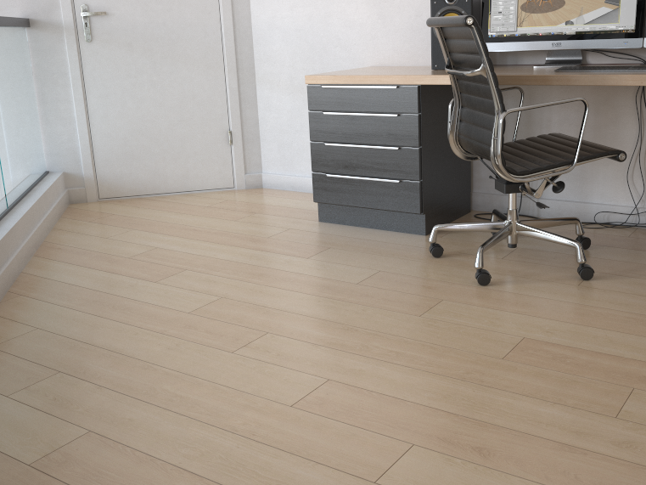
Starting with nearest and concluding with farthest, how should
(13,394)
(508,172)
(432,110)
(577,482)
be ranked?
(577,482) < (13,394) < (508,172) < (432,110)

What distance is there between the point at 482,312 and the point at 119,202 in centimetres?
271

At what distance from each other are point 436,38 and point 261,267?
1.37 metres

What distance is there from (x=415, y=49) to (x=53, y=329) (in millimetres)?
2322

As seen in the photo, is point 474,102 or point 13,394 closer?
point 13,394

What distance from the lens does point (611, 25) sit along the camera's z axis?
10.5 ft

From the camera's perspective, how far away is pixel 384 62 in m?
4.05

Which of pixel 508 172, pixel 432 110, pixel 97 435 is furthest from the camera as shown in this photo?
pixel 432 110

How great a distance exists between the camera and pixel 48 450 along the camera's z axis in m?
1.89

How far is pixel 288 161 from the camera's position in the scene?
4.62 meters

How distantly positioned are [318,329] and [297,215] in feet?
5.20

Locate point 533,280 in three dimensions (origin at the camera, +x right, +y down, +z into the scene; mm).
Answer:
(805, 146, 2872)

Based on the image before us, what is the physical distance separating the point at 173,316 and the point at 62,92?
2.31m

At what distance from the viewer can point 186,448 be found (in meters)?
1.86

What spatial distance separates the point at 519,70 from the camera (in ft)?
10.8

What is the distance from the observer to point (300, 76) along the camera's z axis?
173 inches

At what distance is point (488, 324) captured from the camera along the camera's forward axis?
2.49 metres

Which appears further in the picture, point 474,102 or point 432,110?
point 432,110

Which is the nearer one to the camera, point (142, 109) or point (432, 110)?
point (432, 110)

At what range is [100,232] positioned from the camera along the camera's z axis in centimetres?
392

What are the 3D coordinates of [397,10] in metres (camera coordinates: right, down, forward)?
(0.39, -1.22, 3.92)

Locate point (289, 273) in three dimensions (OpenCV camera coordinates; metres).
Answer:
(-0.14, 0.13, 3.12)

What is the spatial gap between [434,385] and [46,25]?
3.36m
